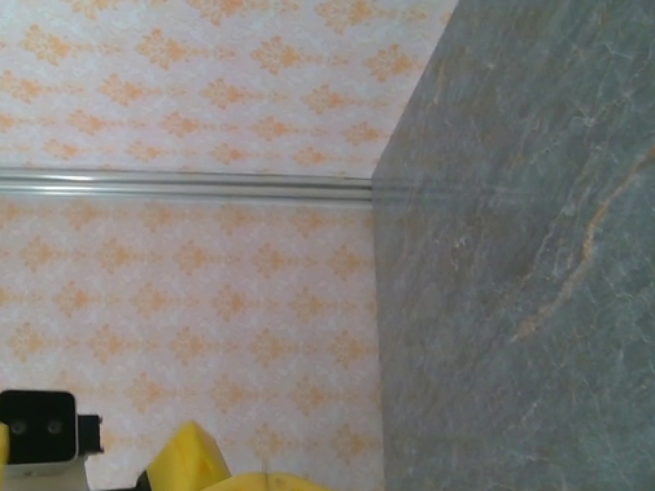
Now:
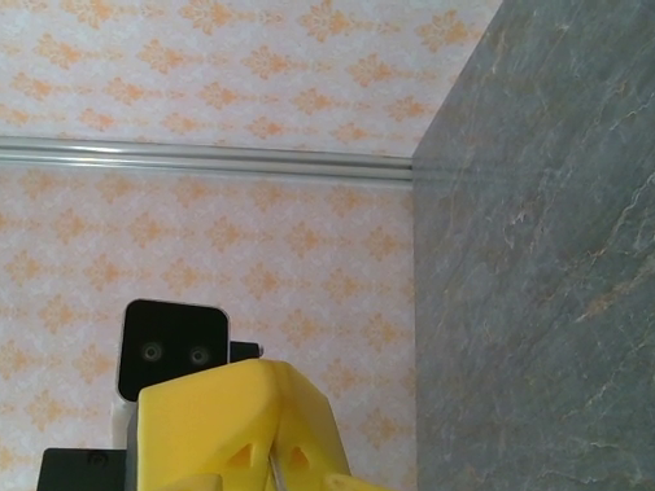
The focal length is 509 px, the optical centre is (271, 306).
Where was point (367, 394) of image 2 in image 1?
[336, 410]
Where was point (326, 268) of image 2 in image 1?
[292, 288]
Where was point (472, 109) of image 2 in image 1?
[420, 136]
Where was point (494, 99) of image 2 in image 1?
[437, 127]
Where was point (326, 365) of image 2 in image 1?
[295, 384]
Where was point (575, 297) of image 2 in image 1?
[508, 318]
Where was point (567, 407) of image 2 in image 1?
[506, 422]
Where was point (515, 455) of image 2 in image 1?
[466, 468]
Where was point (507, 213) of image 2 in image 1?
[451, 236]
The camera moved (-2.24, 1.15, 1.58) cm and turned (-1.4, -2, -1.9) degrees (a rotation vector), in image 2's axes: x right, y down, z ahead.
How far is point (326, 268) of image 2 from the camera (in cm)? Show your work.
Match in image 1: (292, 288)
Lens distortion: small
Corrected for the turn = (292, 288) rotated by (1.4, 2, 1.9) degrees = (311, 276)
Parallax in x = 311 - 326 = -15 px
Pixels from centre = 311 - 271 = 40 px
Depth = (focal length × move right - pixels from centre × move ahead) / parallax = (509 × (-2.24) - 40 × 1.58) / (-15) = (-1140.16 - 63.2) / (-15) = -1203.36 / (-15) = 80.2 cm
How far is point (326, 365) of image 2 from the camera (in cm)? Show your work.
Match in image 1: (295, 384)
Lens distortion: small
Corrected for the turn = (295, 384) rotated by (1.4, 2, 1.9) degrees = (310, 373)
Parallax in x = 310 - 326 = -16 px
Pixels from centre = 310 - 271 = 39 px
Depth = (focal length × move right - pixels from centre × move ahead) / parallax = (509 × (-2.24) - 39 × 1.58) / (-16) = (-1140.16 - 61.62) / (-16) = -1201.78 / (-16) = 75.1 cm
